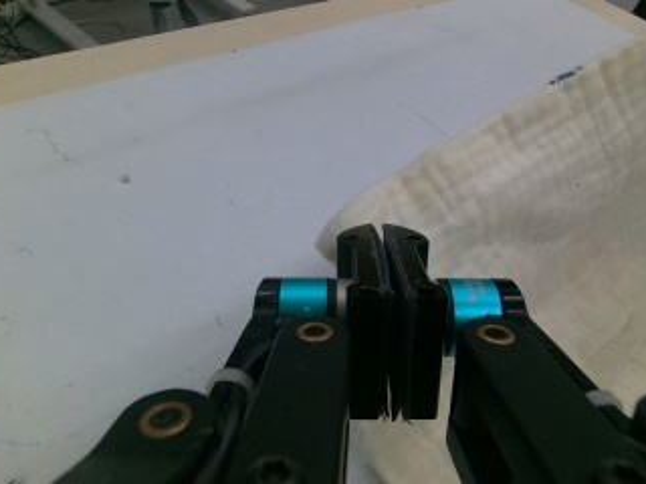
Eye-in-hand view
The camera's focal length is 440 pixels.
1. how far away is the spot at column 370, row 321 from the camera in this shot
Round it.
about 3 in
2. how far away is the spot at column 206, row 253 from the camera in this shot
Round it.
about 8 in
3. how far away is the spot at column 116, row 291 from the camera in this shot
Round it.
about 8 in
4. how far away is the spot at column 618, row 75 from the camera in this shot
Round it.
about 8 in
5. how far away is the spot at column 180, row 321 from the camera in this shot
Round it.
about 7 in
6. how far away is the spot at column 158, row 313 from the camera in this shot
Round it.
about 8 in
